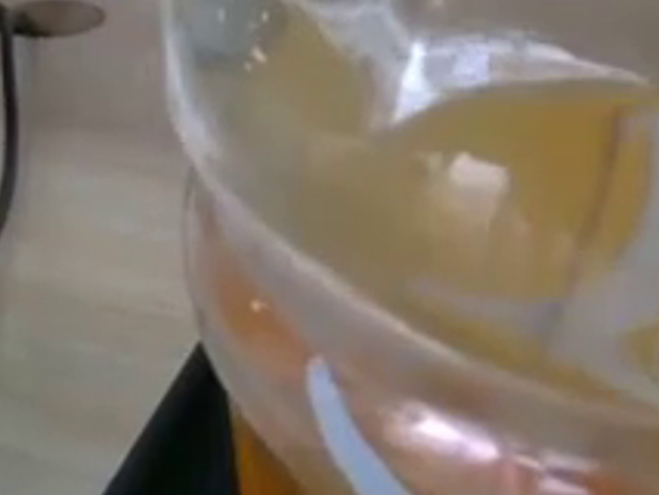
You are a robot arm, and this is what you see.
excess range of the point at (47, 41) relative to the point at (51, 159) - 8.5 cm.
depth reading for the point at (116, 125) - 41.6 cm.
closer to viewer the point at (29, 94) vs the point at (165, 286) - The point at (165, 286).
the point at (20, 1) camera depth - 51.9 cm.
